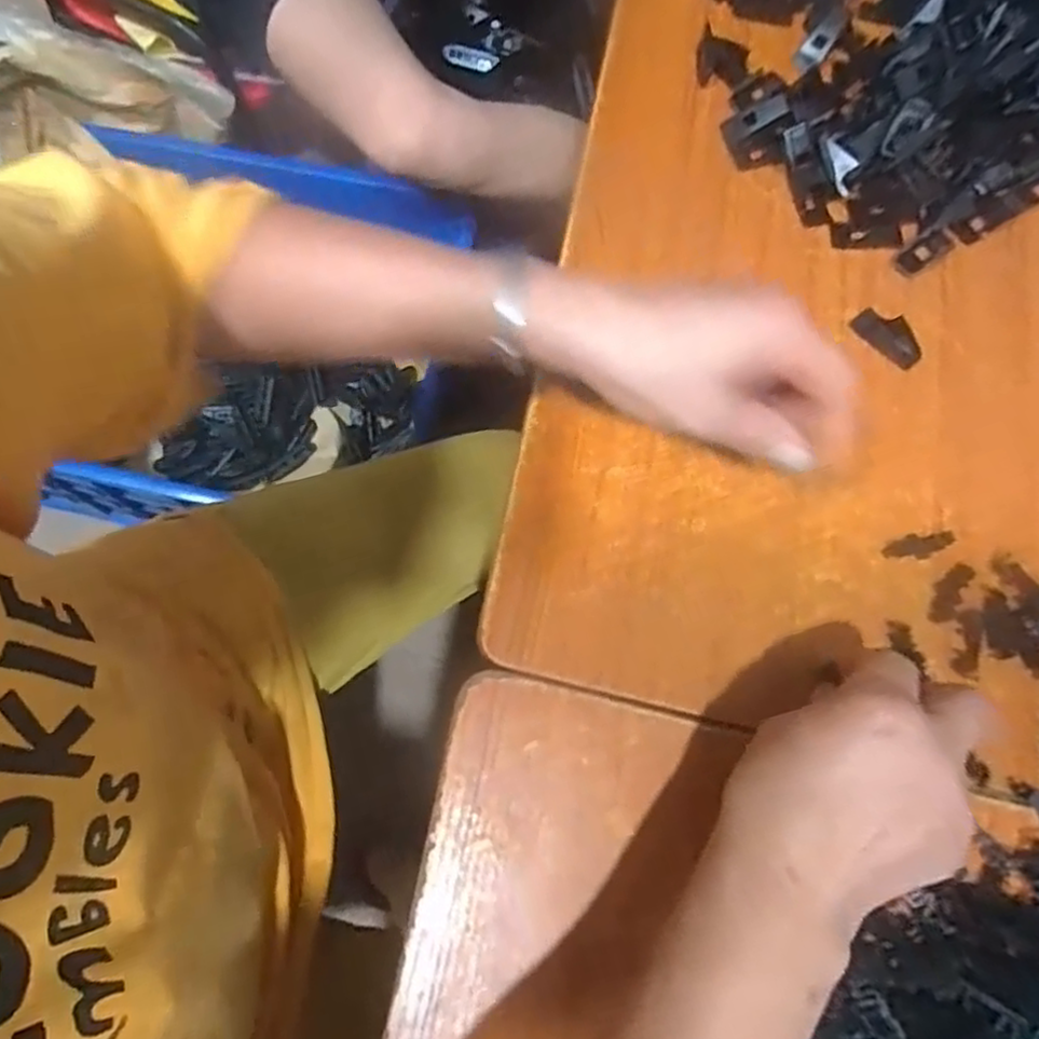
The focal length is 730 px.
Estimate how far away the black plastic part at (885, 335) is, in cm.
43.7
